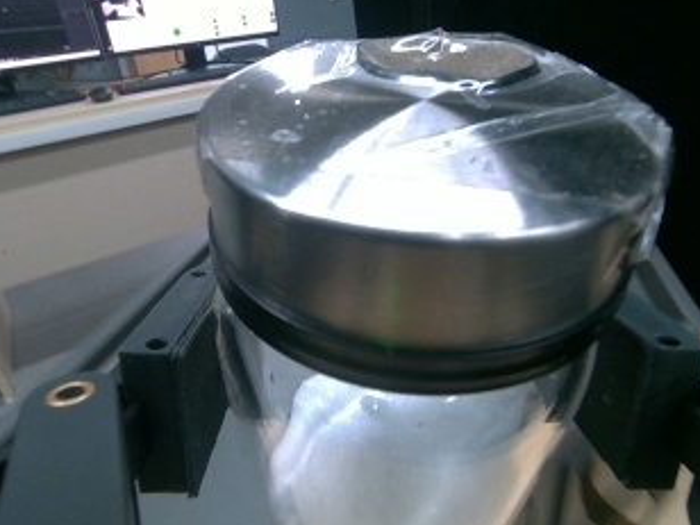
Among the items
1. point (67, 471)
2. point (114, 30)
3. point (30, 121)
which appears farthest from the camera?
point (114, 30)

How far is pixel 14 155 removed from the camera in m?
1.212

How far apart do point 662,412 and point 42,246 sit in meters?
1.541

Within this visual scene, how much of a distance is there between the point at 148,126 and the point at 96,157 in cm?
16.6

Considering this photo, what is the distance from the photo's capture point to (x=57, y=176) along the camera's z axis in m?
1.286

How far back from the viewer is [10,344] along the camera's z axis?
5.196ft

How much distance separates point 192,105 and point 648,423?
4.903 feet

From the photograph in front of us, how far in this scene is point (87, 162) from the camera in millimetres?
1312

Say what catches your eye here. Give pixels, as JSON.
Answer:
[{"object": "glass jar", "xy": [423, 214]}]

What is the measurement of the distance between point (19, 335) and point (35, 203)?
60.9 centimetres

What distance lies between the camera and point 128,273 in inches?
77.10

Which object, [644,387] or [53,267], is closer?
[644,387]

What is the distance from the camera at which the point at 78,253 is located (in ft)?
4.547

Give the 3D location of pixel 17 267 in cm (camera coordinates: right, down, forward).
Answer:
(-91.0, 1.2, 131.5)

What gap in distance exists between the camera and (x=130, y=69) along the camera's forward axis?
5.353 ft

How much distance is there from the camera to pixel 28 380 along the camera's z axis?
1.423 meters

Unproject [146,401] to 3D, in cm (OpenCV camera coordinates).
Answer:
(-2.9, 2.0, 7.0)

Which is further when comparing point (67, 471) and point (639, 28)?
point (639, 28)
